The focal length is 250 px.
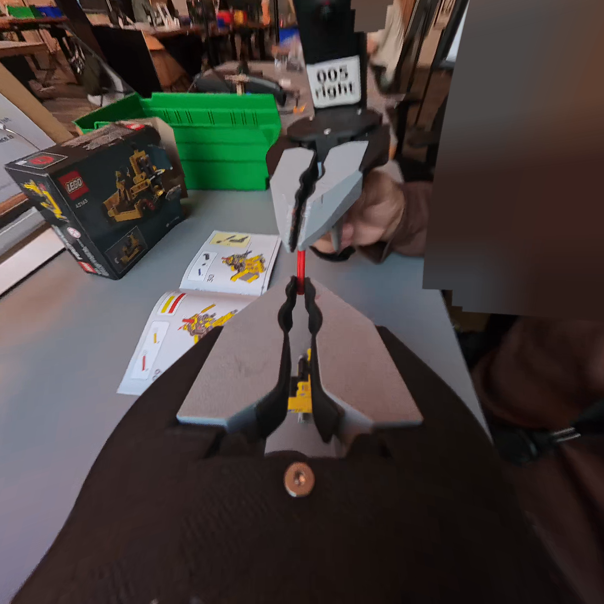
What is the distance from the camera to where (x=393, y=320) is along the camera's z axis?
0.27m

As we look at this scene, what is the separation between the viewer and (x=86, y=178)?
238mm

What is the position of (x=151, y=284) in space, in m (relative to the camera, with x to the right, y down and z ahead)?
(-0.176, -0.021, 0.296)

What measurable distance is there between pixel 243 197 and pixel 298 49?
1.953 feet

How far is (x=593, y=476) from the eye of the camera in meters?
0.18

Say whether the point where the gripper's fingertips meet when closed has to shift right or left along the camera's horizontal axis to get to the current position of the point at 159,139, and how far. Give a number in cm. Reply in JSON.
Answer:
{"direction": "left", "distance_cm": 17.5}

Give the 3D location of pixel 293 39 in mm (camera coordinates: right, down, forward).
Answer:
(-24, -742, 717)

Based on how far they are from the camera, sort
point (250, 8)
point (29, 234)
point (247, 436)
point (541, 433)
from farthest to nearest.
point (250, 8), point (29, 234), point (541, 433), point (247, 436)

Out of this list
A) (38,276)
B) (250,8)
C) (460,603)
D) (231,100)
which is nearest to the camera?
(460,603)

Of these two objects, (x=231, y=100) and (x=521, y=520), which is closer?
(x=521, y=520)

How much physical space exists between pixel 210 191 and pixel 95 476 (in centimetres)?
47.8

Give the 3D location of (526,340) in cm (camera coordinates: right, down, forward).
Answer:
(24.1, 4.1, 27.2)

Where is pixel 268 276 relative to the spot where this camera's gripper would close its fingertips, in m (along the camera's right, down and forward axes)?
(-0.040, -0.015, 0.148)

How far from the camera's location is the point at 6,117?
269mm

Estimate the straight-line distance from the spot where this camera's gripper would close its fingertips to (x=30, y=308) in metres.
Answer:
0.31

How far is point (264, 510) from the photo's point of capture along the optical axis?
0.150 ft

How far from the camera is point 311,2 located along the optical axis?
157 mm

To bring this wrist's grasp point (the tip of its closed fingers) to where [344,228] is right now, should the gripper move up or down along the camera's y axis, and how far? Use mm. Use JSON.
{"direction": "up", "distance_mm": 52}

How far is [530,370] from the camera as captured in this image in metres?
0.25

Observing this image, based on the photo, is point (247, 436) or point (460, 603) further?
point (247, 436)

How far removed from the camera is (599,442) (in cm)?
18.4

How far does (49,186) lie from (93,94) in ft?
10.88

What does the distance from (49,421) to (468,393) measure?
336 mm

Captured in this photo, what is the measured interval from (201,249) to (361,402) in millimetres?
316

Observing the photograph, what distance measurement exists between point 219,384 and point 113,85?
11.399 ft

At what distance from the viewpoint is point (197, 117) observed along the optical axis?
52.9 cm
